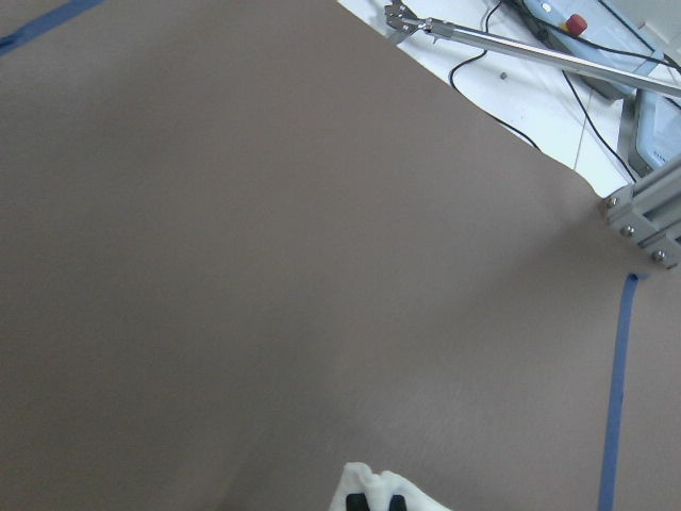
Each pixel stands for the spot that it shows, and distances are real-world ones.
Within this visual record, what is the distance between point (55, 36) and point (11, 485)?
0.223m

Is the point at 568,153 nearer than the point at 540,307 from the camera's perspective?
No

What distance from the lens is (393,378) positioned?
0.247 meters

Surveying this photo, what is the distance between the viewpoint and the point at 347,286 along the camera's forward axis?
0.262 m

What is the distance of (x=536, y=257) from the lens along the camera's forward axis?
33.1 centimetres

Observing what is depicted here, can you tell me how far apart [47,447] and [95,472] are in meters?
0.019

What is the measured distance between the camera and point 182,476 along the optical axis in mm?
191

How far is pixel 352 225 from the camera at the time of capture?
28.3cm

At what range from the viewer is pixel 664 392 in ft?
1.049

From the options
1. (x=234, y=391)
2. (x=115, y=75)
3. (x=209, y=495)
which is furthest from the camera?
(x=115, y=75)

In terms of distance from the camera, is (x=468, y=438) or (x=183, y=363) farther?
(x=468, y=438)

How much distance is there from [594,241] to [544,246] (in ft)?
0.175

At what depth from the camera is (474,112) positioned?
0.379 meters

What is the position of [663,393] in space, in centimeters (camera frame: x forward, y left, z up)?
(31.9, -20.9, -8.7)

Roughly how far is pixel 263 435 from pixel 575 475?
0.563ft

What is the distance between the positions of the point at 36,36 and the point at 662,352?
0.428m

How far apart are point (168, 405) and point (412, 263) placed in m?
0.151

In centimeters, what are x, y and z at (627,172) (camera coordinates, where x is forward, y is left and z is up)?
(62.3, -36.1, 10.8)

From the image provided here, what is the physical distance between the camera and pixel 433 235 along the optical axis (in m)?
0.303

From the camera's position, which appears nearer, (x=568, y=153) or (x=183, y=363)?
(x=183, y=363)

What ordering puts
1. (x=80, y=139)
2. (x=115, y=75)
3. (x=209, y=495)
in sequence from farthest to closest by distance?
(x=115, y=75)
(x=80, y=139)
(x=209, y=495)

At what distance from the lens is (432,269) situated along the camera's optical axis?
29.0 cm

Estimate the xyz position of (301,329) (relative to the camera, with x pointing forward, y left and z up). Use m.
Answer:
(0.240, 0.019, -0.034)
